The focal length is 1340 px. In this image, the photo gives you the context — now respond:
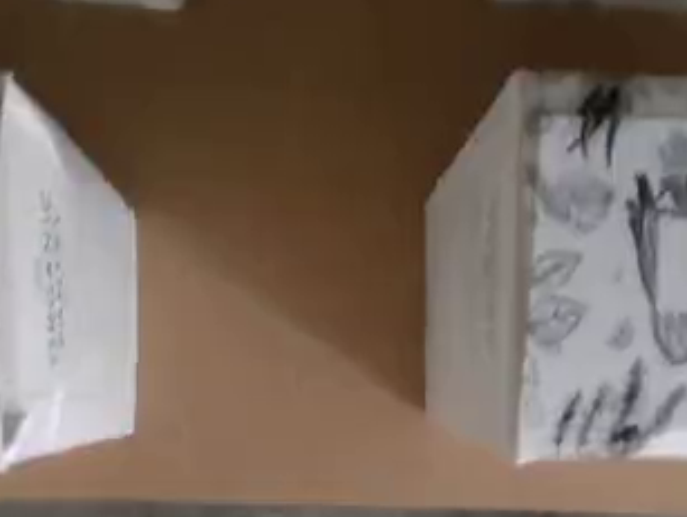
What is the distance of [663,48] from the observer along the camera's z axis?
40.3 cm

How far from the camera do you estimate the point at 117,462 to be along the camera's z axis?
1.287 ft

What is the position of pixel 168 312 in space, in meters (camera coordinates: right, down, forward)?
(-0.051, 0.016, 0.396)

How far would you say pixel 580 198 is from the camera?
21.3 centimetres

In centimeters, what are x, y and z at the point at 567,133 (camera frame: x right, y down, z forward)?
(3.5, -2.0, 21.4)

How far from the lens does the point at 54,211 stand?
23.6 cm

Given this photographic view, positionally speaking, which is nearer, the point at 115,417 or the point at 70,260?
the point at 70,260

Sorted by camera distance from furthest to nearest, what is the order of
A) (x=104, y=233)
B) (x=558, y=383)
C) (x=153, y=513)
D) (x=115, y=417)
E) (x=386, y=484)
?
(x=153, y=513), (x=386, y=484), (x=115, y=417), (x=104, y=233), (x=558, y=383)

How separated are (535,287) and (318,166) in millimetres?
193

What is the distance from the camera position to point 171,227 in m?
0.40

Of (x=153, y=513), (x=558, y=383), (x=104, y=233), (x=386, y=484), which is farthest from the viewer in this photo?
(x=153, y=513)

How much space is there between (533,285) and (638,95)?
3.5cm

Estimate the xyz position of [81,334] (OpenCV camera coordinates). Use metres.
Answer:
(-0.052, 0.015, 0.268)

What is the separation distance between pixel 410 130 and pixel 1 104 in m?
0.20

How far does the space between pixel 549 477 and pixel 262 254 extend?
0.11 m

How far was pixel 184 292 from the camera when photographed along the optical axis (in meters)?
0.40

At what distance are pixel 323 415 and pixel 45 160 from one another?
0.18 m

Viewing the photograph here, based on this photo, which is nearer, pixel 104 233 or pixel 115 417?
pixel 104 233

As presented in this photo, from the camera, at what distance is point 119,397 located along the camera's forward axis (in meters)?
0.35

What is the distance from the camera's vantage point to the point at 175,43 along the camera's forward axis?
399mm

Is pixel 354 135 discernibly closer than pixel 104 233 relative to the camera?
No

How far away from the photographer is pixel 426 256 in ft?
1.30
